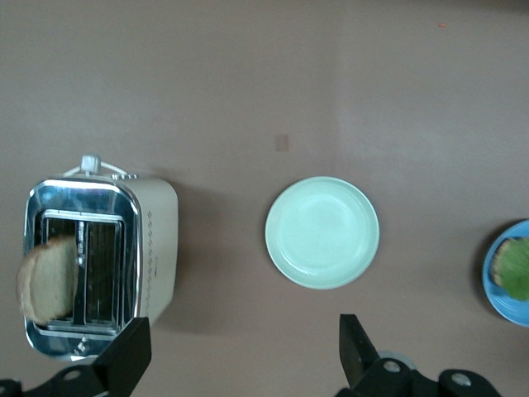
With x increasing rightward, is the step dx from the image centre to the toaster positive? no
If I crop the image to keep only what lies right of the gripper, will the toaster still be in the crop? no
